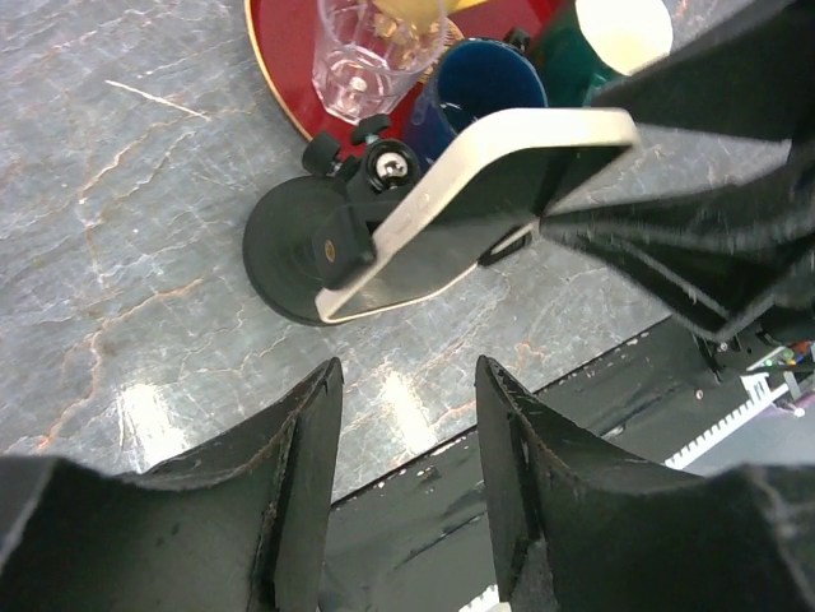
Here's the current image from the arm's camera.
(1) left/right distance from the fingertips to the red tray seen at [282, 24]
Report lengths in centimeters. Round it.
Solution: Left by 10 centimeters
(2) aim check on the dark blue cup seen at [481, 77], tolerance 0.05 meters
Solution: No
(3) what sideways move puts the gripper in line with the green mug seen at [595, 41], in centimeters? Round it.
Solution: Right by 13 centimeters
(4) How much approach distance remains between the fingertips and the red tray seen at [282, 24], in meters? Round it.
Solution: Approx. 0.33 meters
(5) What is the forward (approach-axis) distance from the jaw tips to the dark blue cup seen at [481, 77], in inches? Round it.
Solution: Approx. 11 inches
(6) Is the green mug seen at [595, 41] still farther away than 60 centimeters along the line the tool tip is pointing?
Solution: No
